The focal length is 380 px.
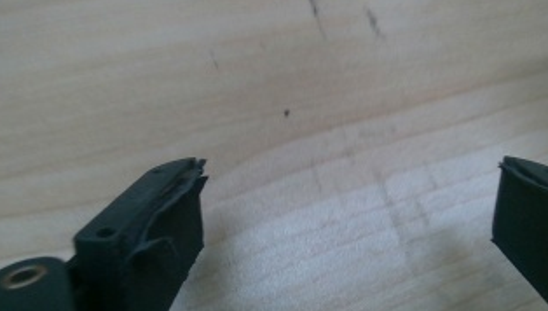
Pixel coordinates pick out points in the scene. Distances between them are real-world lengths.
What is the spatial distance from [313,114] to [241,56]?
38 millimetres

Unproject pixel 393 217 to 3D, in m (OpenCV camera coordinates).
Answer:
(0.037, 0.019, 0.114)

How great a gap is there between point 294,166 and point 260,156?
0.01m

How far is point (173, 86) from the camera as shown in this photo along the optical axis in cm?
14.1

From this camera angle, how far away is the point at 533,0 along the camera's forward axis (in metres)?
0.16

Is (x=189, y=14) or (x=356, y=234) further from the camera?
(x=189, y=14)

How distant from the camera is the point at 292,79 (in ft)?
0.46

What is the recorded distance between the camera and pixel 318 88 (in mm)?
139

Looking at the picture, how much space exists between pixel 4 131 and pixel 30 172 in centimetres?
2.0

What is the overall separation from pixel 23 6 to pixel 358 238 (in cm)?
16.4

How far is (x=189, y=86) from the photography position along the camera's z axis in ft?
0.46

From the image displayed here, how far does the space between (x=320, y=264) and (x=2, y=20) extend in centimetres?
15.8

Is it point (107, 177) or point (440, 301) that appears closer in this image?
point (440, 301)

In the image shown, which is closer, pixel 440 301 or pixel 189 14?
pixel 440 301

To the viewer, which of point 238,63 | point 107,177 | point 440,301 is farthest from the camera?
point 238,63

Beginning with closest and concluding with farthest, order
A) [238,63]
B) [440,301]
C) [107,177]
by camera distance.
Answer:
1. [440,301]
2. [107,177]
3. [238,63]

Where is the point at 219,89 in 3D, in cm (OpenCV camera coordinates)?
(-2.0, -2.4, 14.0)

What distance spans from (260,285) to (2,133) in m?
0.10

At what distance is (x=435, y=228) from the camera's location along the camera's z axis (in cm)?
11.2

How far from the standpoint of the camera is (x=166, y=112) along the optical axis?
136 millimetres

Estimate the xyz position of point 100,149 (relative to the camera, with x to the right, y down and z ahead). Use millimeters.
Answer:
(-57, -2, 130)

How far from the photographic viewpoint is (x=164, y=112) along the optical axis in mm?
136

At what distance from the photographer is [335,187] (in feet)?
0.39
